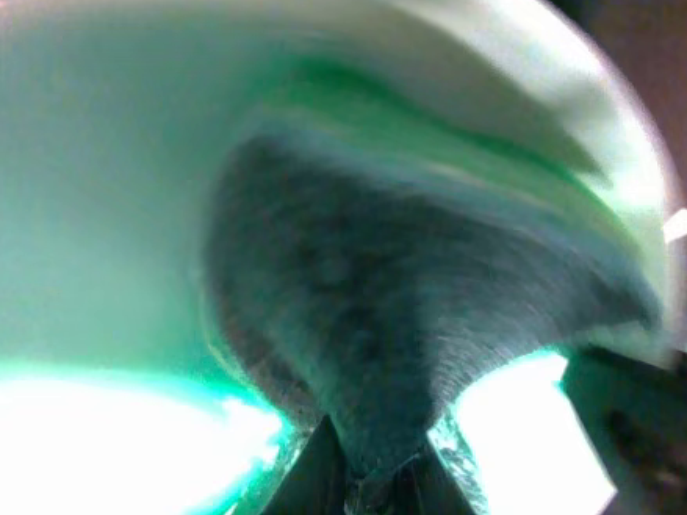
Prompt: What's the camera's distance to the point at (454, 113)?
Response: 9.4 centimetres

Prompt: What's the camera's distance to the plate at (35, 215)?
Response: 9.2 centimetres

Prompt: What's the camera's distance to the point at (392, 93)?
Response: 8.9 centimetres

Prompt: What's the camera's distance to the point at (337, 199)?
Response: 9.0 centimetres

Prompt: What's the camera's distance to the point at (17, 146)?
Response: 8.4 centimetres

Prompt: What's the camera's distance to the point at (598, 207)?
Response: 11.3 centimetres

